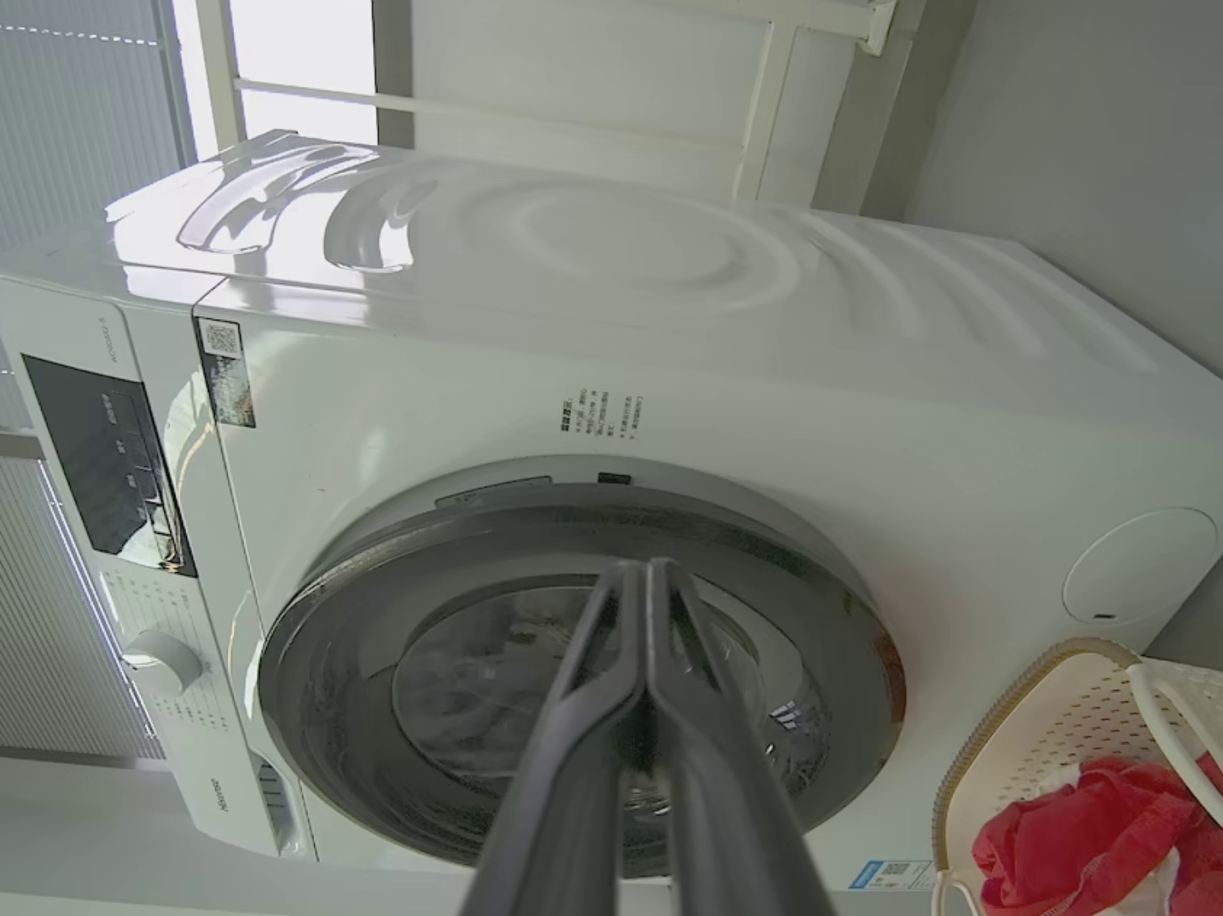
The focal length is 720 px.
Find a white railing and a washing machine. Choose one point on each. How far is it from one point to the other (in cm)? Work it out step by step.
White railing: pixel (780, 5), depth ≈ 100.4 cm
Washing machine: pixel (420, 378), depth ≈ 40.4 cm
Offset in the image plane ≈ 69.2 cm
Depth offset = 100.4 - 40.4 = 60.0 cm
Distance = √(offset in the image plane² + depth offset²) = √(69.2² + 60.0²) = 91.6 cm
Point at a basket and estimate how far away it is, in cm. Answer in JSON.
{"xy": [1097, 704], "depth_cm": 49.7}
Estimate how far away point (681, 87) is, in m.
1.131
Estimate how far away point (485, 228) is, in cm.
55.2
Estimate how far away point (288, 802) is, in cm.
65.8
